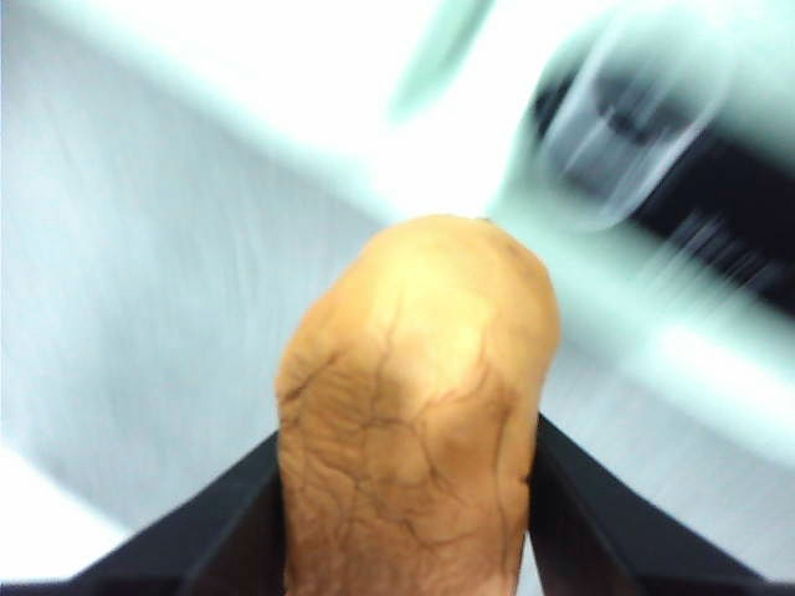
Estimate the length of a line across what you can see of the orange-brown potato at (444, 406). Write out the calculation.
True span ≈ 4.1 cm
Opposite edges: (278, 406), (537, 406)
Span in the image = 537 − 278 = 259 px
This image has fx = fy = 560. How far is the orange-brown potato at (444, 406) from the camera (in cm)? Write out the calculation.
Distance from the camera = focal length × true span ÷ span in the image = 560 × 4.1 ÷ 259 = 8.9 cm
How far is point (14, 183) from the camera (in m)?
0.26
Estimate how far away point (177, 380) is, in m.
0.26
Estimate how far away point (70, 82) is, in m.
0.24
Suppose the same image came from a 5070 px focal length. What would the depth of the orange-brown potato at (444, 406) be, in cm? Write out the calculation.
Distance from the camera = focal length × true span ÷ span in the image = 5070 × 4.1 ÷ 259 = 80.3 cm
